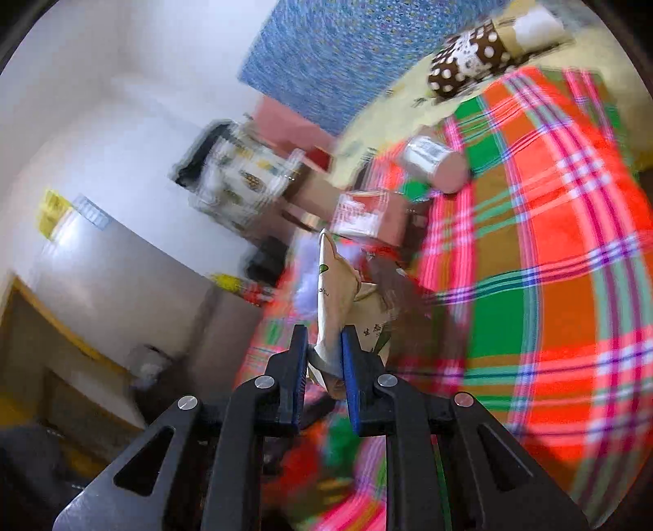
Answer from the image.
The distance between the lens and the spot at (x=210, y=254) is 1.42 metres.
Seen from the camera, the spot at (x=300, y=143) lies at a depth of 1.58 metres.
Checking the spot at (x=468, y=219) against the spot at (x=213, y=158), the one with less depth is the spot at (x=468, y=219).
